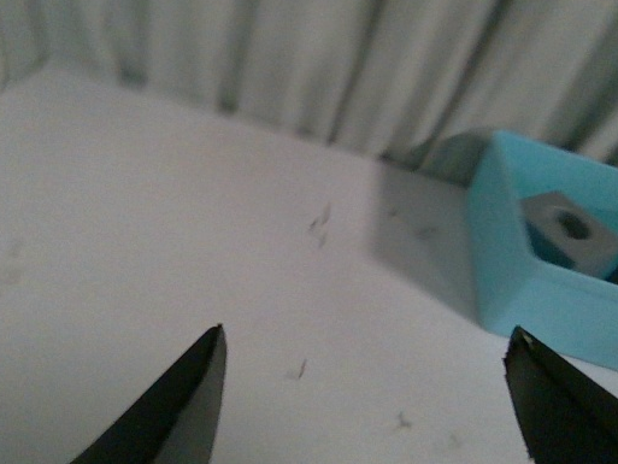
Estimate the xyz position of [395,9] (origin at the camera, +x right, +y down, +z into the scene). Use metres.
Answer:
(0.090, -0.231, 0.494)

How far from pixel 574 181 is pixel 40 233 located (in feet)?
1.900

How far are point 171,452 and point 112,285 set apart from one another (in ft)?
1.144

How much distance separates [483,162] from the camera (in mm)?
554

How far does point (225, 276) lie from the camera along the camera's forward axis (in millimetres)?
428

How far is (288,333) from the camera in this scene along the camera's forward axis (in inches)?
15.82

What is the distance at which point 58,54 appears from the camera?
603 millimetres

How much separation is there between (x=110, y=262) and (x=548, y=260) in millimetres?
399

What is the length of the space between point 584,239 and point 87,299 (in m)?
0.457

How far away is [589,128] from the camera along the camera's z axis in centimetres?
56.3

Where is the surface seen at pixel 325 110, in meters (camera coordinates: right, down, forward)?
(0.021, -0.152, 0.602)

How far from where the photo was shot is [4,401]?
0.306 metres

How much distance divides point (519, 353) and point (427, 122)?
1.725ft

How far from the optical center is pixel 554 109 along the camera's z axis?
0.554 m

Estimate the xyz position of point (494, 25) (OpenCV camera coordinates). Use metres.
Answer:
(0.195, -0.216, 0.499)

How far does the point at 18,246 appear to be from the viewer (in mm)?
393

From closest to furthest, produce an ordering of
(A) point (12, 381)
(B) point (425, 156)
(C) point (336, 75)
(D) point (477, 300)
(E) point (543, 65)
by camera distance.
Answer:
(A) point (12, 381) < (D) point (477, 300) < (E) point (543, 65) < (C) point (336, 75) < (B) point (425, 156)

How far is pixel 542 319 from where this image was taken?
42.8 centimetres

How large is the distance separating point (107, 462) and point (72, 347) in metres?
0.318

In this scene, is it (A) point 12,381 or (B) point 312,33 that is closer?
(A) point 12,381

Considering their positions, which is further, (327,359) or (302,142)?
(302,142)

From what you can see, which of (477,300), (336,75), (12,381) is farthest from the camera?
(336,75)

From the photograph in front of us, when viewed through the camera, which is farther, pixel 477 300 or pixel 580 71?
pixel 580 71
